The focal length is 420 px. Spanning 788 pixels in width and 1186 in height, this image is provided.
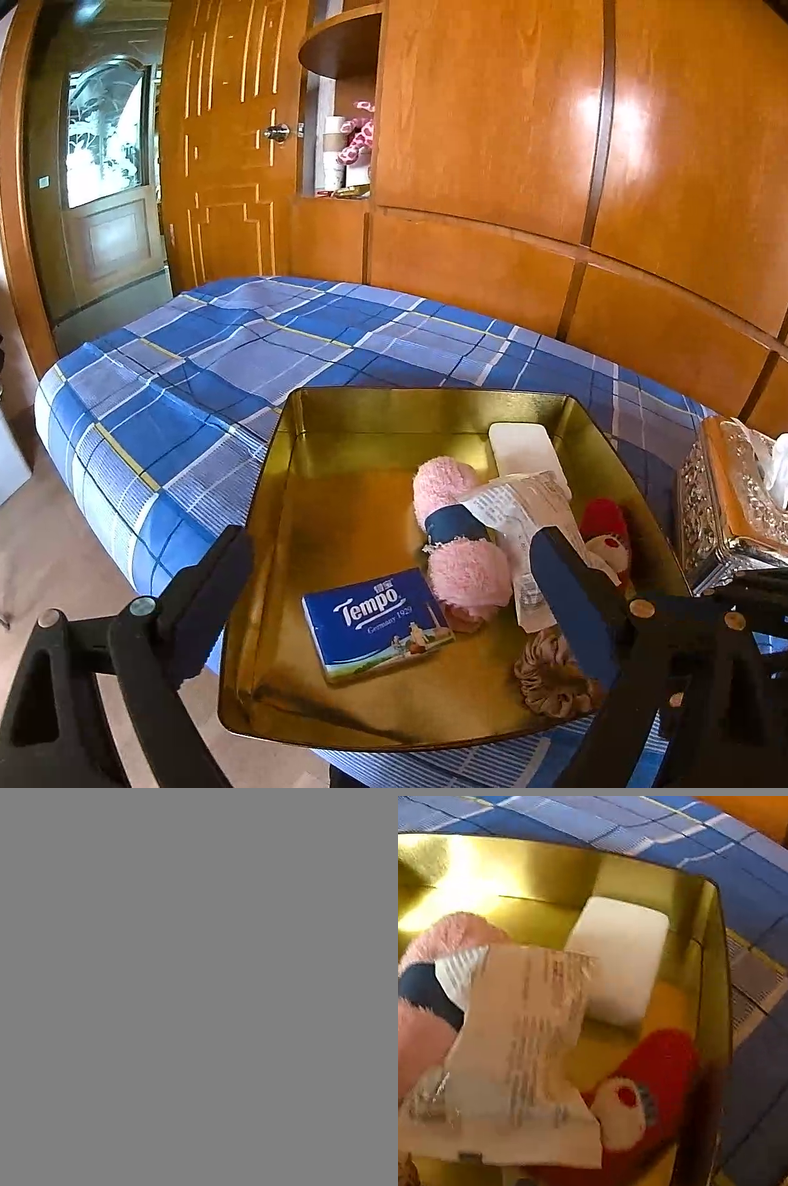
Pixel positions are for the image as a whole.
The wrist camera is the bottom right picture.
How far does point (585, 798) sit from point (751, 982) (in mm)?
302

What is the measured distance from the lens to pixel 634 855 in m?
0.371

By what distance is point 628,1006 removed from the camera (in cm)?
23.0

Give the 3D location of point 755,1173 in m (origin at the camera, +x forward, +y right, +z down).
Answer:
(0.187, 0.088, 0.084)

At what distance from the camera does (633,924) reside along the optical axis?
0.275 meters

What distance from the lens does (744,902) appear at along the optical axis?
34.2 cm

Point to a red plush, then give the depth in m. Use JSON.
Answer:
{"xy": [642, 1099], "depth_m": 0.166}

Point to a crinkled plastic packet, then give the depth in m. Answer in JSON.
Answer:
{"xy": [518, 1066], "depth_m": 0.150}

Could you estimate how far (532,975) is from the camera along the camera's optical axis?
0.589 ft

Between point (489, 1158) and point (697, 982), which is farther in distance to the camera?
point (697, 982)

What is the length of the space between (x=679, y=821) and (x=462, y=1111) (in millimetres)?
408

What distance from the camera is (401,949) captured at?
27.0 cm

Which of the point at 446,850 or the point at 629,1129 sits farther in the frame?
the point at 446,850

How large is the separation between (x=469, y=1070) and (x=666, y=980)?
15.6cm

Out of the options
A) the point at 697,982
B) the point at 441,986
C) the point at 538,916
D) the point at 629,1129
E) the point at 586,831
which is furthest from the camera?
the point at 586,831

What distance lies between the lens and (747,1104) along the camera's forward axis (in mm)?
213

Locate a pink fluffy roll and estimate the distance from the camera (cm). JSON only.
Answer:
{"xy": [409, 1038], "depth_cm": 16.9}

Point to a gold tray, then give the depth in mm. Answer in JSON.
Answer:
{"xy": [710, 1079], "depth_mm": 177}

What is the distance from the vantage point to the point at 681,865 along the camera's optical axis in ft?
1.203

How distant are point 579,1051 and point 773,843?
0.381m

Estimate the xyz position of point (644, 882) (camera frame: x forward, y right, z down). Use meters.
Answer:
(0.283, 0.038, -0.075)
